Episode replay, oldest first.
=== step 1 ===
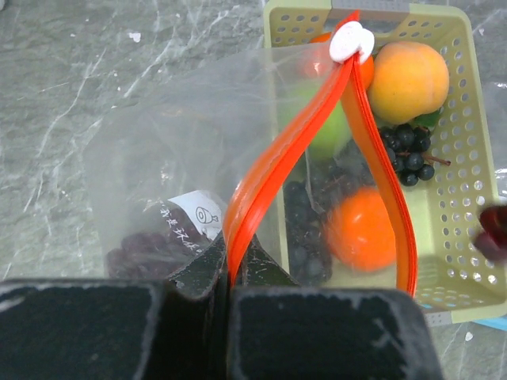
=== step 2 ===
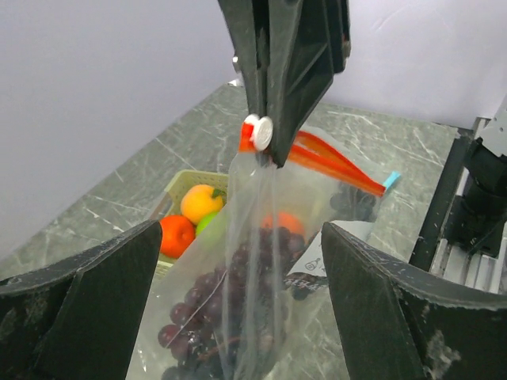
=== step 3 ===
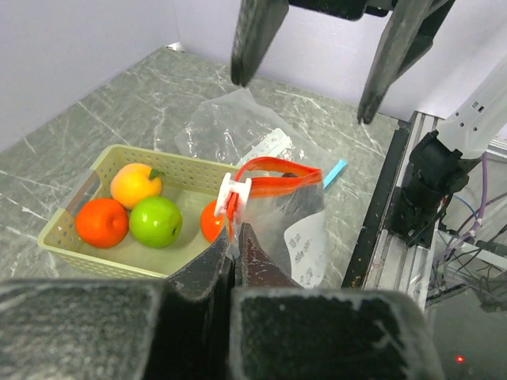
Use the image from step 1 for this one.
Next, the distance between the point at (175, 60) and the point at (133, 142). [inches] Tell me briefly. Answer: Roughly 4.0 inches.
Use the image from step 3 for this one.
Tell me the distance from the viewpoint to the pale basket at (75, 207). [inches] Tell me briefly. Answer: The depth is 18.4 inches.
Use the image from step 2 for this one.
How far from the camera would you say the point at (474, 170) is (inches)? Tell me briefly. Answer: Depth: 18.9 inches.
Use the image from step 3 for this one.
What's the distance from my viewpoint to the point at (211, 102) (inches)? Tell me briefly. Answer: Roughly 28.1 inches from the viewpoint.
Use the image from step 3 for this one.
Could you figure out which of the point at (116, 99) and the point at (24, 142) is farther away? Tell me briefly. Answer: My answer is the point at (116, 99).
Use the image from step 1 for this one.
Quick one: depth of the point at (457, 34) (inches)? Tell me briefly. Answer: 12.3 inches from the camera.
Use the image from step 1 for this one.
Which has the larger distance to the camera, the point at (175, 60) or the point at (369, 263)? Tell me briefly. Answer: The point at (175, 60) is farther.
